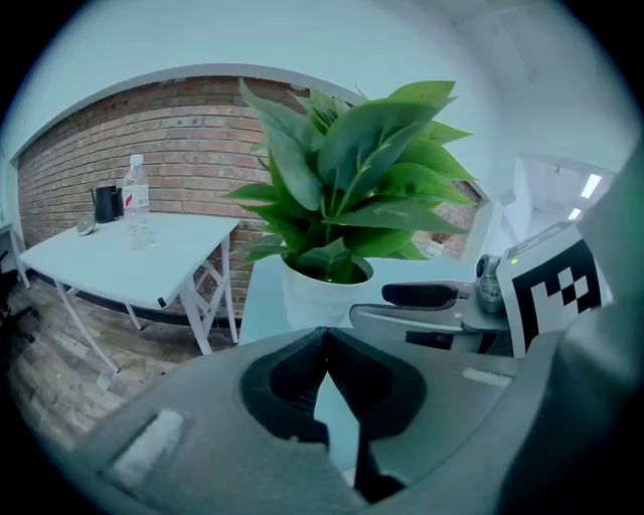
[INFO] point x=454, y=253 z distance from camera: 1335 millimeters.
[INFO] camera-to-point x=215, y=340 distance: 765 millimeters.
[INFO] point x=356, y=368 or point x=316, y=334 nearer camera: Point x=356, y=368.
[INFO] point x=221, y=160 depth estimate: 529 millimeters.
